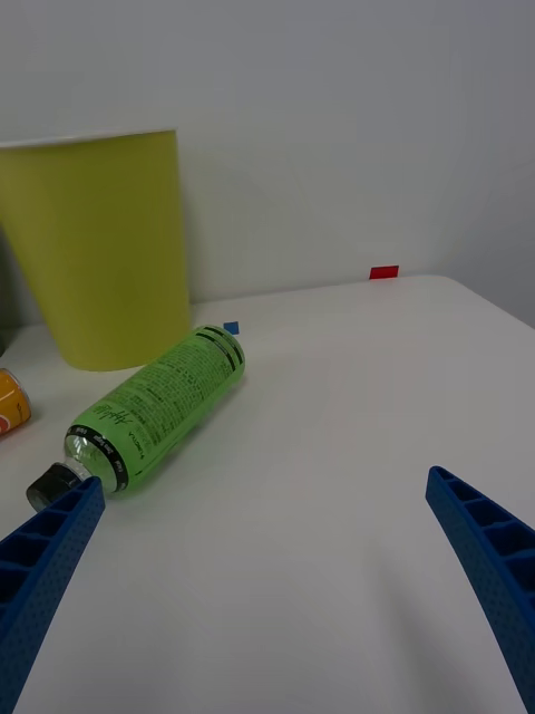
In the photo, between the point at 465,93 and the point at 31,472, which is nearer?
the point at 31,472

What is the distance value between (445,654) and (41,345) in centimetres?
53.0

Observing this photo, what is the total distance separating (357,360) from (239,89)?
0.354 metres

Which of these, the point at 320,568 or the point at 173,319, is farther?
the point at 173,319

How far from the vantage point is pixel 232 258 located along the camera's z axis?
0.623 meters

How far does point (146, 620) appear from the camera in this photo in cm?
23.1

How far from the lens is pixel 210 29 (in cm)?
48.5

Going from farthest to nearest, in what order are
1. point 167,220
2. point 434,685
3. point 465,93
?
point 465,93 → point 167,220 → point 434,685

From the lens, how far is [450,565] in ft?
0.803

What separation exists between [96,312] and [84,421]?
0.184m

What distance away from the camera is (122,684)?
0.673 ft

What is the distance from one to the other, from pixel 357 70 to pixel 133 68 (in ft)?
0.867

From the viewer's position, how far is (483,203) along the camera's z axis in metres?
0.626

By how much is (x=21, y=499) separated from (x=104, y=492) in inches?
2.84

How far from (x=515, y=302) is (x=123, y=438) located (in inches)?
26.69

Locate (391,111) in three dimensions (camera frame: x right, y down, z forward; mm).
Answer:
(160, -314, 551)

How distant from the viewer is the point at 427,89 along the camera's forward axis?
0.543 m

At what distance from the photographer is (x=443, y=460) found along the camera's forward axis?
318mm

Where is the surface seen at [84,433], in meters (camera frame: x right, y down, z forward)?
(-0.116, 0.048, 0.279)

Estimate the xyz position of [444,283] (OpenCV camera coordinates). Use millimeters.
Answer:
(257, -107, 629)

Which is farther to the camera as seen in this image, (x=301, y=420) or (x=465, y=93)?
(x=465, y=93)

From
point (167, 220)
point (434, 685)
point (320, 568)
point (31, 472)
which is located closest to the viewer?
point (434, 685)

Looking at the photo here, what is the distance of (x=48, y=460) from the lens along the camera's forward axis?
0.352 m
